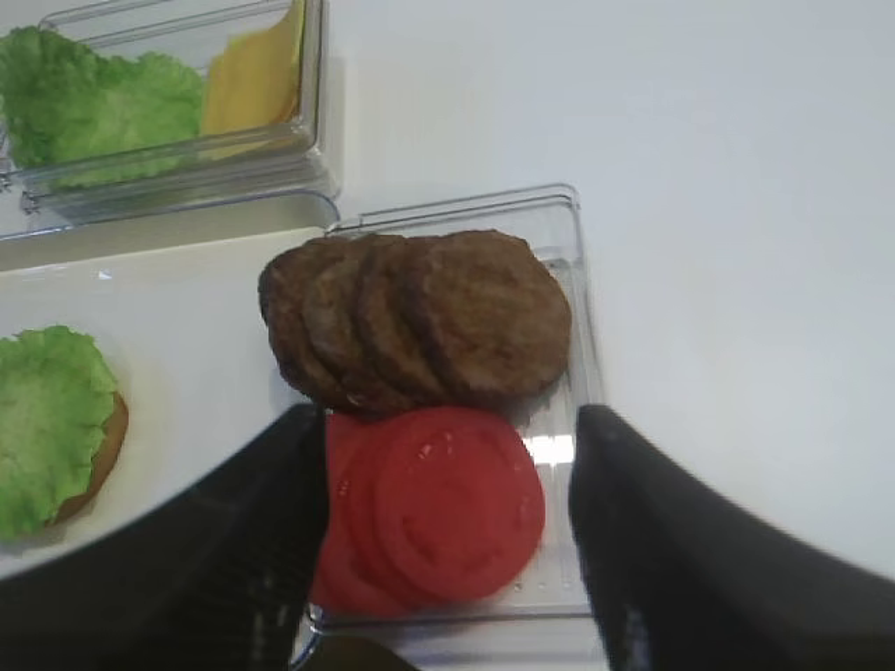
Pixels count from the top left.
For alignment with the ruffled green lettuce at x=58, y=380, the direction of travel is left.
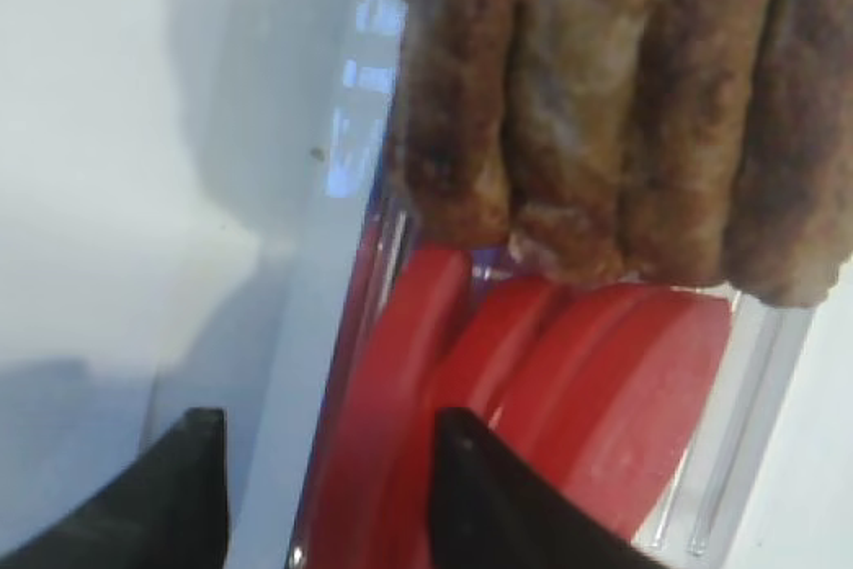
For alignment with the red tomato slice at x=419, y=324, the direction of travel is right.
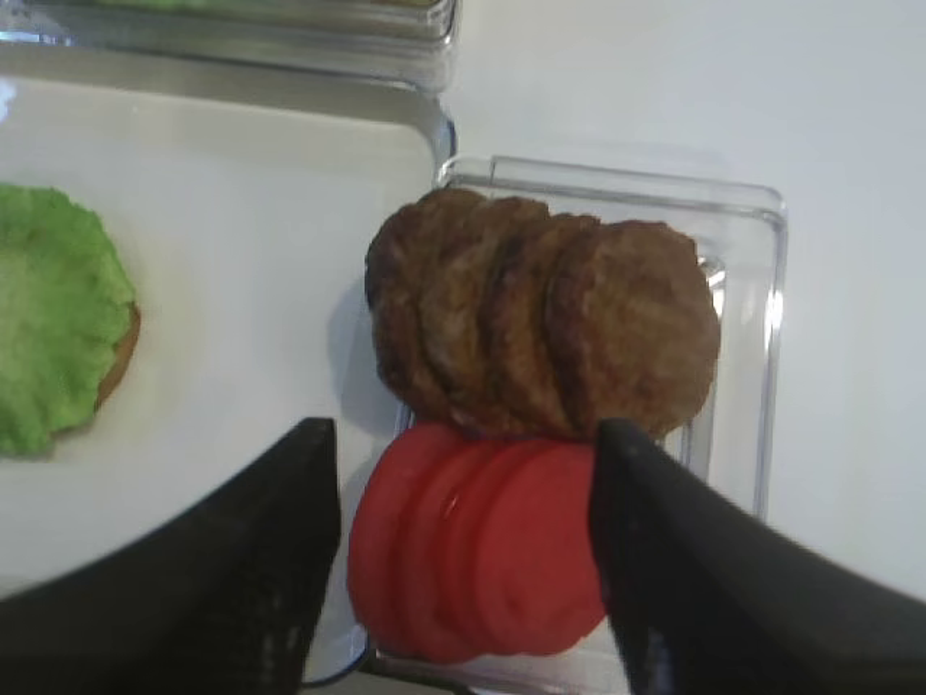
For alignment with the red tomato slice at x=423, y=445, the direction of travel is left.
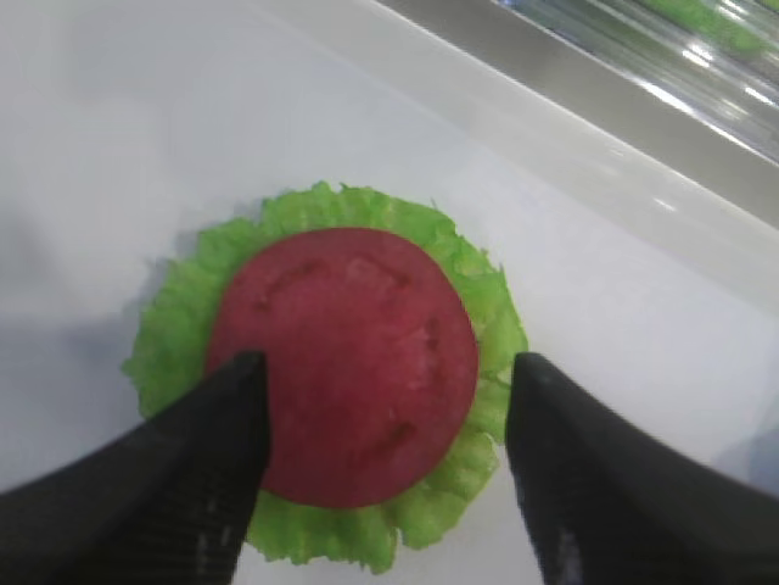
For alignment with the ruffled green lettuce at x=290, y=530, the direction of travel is left.
